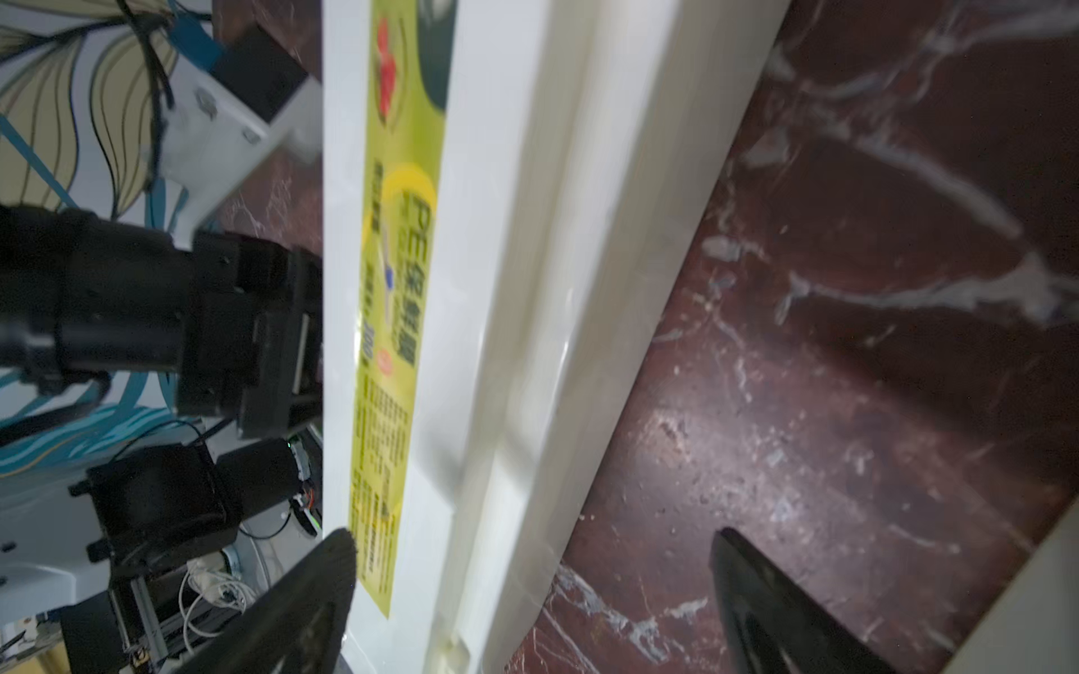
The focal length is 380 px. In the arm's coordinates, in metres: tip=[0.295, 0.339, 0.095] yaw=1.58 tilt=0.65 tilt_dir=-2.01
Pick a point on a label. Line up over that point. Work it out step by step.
Label: pixel (397, 293)
Where the gripper would land: (647, 420)
Offset right in the picture ≈ -0.039 m
Offset up in the picture ≈ 0.058 m
Picture right, in the arm's axes = (cos(yaw), sin(yaw)) = (cos(1.58), sin(1.58)) = (-0.009, 1.000)
Picture up, in the arm's axes = (-sin(yaw), cos(yaw)) = (-1.000, -0.009)
Move = offset right × picture right + offset up × picture up = -0.039 × (-0.009, 1.000) + 0.058 × (-1.000, -0.009) = (-0.058, -0.040) m
Goal = tip + move = (0.295, 0.339) + (-0.058, -0.040) = (0.237, 0.299) m
Length of the move = √((-0.058)² + (-0.040)²) = 0.070 m
Lined up to begin with (within 0.02 m)? 0.070 ≥ 0.02, so no
